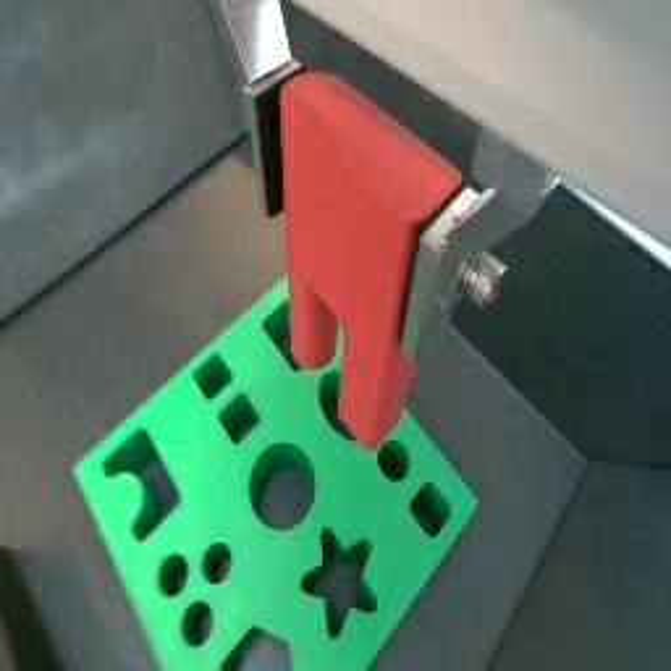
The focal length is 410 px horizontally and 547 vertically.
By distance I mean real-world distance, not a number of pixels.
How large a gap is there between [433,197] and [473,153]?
0.289 m

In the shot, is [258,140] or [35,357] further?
[35,357]

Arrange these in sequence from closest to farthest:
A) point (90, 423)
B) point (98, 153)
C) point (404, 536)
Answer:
1. point (404, 536)
2. point (90, 423)
3. point (98, 153)

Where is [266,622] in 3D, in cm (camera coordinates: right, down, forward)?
(-4.3, 15.1, 28.5)

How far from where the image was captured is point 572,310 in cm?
34.6

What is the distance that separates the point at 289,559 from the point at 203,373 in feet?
0.477

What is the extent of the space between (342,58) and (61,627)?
46.1 cm

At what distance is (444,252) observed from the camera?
103mm

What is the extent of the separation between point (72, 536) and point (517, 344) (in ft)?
1.397

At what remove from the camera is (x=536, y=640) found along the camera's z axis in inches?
12.16

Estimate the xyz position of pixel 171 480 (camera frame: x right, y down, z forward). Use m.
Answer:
(-0.139, 0.098, 0.364)

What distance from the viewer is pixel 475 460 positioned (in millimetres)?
386

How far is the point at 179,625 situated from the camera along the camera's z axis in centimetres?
28.2

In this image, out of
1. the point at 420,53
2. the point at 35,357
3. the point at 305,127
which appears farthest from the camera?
the point at 35,357

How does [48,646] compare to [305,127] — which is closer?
[305,127]

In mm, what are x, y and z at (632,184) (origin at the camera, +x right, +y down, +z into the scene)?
(46, -17, 61)

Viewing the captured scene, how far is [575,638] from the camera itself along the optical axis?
0.296 meters

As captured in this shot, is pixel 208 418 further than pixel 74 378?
No

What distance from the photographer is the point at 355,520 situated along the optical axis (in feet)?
1.030

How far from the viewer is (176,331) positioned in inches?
16.95

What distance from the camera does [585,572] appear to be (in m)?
0.321

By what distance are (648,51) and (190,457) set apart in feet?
1.085

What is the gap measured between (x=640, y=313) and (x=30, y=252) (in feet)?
1.869
